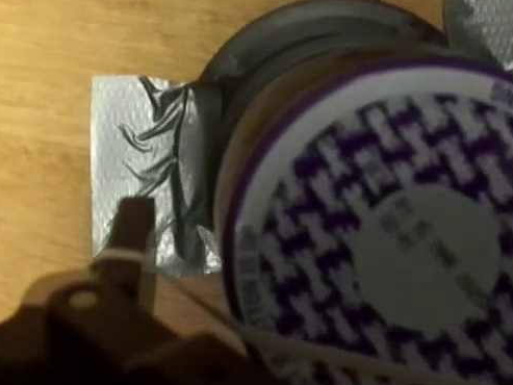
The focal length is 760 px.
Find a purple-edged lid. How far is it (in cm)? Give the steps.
Location: (427, 223)
Edges: (397, 361), (473, 62)
Apparent size = √((473 - 397)² + (361 - 62)²) = 309 px
Real size ≈ 5.3 cm
Depth = focal length × real size / apparent size = 760 × 5.3 / 309 = 13.0 cm
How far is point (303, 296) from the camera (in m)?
0.134
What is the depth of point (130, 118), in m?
0.262
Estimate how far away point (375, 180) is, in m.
0.132
